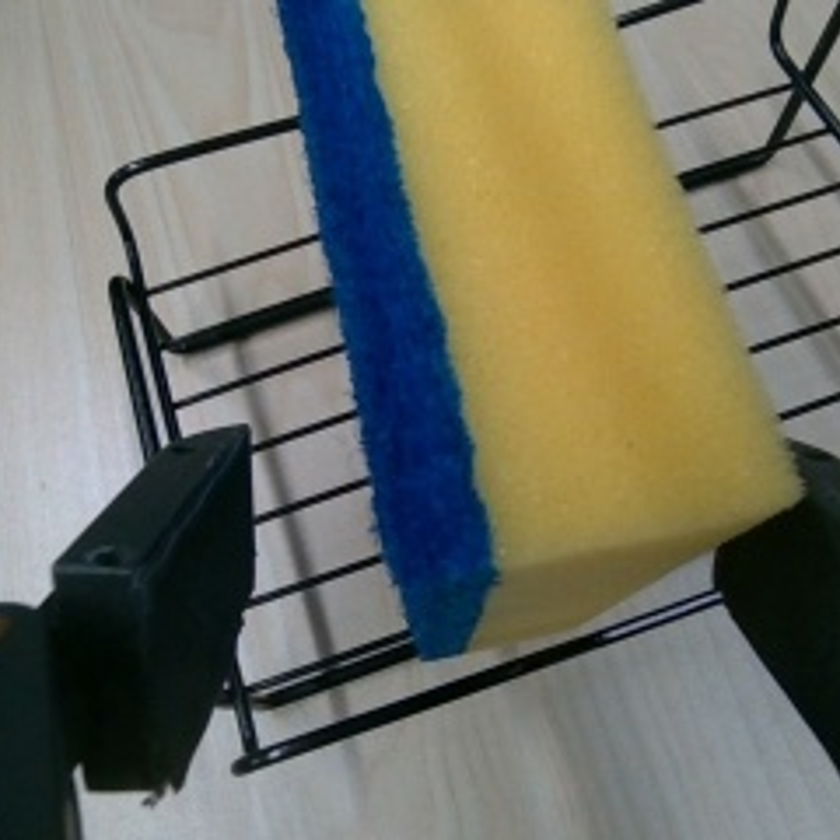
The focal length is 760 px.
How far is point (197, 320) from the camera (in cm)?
23.7
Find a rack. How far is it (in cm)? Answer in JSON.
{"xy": [218, 355], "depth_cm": 23.1}
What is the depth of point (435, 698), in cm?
13.7
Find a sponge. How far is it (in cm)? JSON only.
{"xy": [575, 446], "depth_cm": 6.3}
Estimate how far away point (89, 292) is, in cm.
24.4
